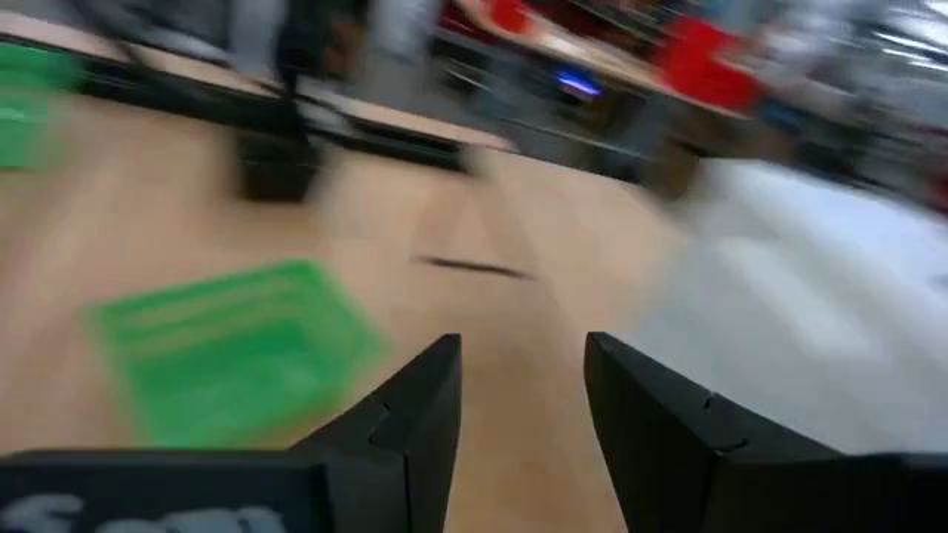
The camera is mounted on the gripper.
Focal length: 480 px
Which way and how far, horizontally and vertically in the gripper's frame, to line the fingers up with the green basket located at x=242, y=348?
18.8cm to the left and 12.7cm down

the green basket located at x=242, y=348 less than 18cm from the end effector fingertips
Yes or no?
no

